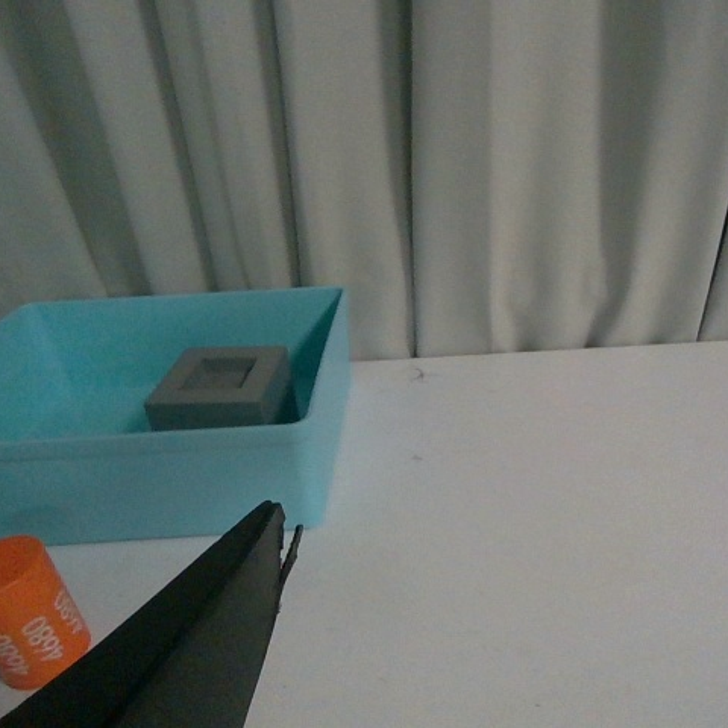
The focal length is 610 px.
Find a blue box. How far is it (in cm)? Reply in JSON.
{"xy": [32, 405], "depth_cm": 57.9}
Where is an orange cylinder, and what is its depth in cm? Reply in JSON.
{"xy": [28, 625], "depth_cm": 33.3}
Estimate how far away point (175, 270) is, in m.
0.60
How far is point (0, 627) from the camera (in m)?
0.33
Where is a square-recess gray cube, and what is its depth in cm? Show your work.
Pixel: (223, 385)
Edge pixels: (154, 390), (289, 383)
Size in the image = sqrt((289 - 154)^2 + (390 - 383)^2) = 135 px
True size ≈ 10.7 cm
Distance = focal length * true size / size in the image = 610 * 10.7 / 135 = 48.3 cm
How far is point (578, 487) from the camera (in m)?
0.50
